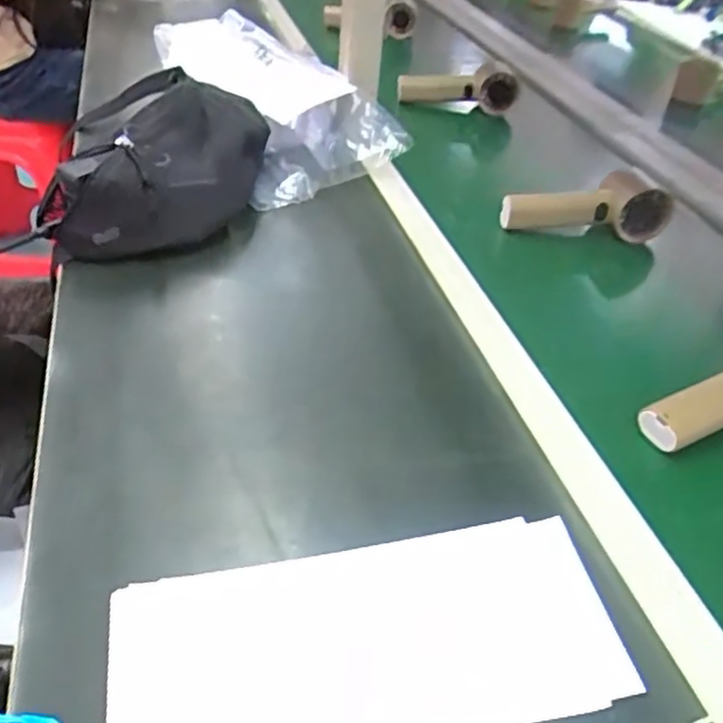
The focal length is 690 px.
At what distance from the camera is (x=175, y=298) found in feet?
1.863

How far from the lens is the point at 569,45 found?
142.3 cm

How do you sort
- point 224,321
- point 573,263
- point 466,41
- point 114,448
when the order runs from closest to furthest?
1. point 114,448
2. point 224,321
3. point 573,263
4. point 466,41

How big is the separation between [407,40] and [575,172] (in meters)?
0.451

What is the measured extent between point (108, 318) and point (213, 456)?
6.94 inches

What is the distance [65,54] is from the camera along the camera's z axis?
1350 mm

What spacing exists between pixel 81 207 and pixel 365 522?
36.9 cm

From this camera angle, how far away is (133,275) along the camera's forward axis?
1.931 ft

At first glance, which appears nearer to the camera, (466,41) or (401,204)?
(401,204)

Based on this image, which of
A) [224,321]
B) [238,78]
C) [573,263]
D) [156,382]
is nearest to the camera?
[156,382]

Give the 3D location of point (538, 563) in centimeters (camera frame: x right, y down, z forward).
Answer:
(10.1, 11.5, 39.4)

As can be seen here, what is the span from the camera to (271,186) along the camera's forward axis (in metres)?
0.702

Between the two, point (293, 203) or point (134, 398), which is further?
point (293, 203)

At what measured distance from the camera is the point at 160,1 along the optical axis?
4.244ft

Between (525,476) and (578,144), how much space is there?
0.660 metres

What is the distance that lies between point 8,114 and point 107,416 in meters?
1.229

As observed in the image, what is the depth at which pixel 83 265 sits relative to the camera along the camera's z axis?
588 millimetres

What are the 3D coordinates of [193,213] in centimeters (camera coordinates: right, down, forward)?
(-15.0, -13.3, 61.7)

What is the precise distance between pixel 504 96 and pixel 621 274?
391mm

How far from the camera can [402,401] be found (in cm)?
47.7

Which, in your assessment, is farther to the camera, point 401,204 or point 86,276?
point 401,204

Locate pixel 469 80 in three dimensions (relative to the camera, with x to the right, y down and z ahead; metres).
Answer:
(0.143, -0.369, 0.906)

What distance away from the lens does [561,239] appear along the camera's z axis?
67.9 cm
